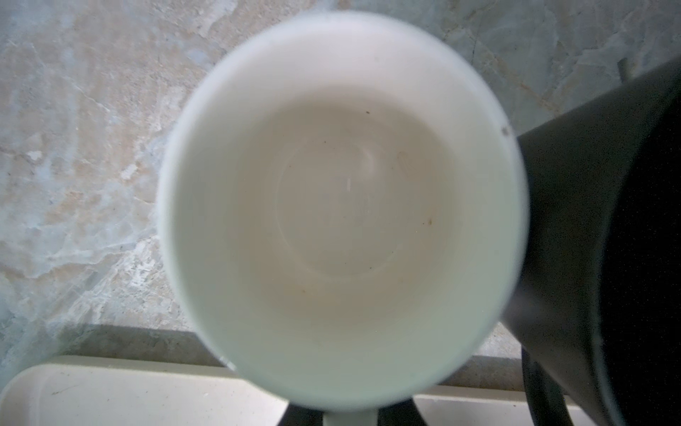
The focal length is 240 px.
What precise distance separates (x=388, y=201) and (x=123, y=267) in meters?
0.158

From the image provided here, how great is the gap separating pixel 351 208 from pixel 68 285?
0.563 ft

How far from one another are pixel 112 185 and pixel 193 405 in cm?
13.0

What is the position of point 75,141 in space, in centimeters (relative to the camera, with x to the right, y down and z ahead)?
(-15.7, -3.6, 13.7)

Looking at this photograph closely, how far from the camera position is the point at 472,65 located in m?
0.138

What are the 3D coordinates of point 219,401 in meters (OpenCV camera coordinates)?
(-0.078, 0.107, 0.142)

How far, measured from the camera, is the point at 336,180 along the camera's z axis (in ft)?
0.419

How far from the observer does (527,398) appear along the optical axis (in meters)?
0.102

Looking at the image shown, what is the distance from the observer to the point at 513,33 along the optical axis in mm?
137

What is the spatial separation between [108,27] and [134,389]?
0.195m

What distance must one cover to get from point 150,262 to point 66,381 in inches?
3.20

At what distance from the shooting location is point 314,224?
0.420 ft

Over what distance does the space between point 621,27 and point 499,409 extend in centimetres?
22.2

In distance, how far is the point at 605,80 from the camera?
139 millimetres

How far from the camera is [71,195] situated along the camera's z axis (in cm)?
13.8

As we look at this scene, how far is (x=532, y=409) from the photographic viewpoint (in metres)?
0.099

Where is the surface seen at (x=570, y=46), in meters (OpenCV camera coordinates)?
(0.127, -0.088, 0.138)

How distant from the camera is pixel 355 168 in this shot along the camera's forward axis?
127mm
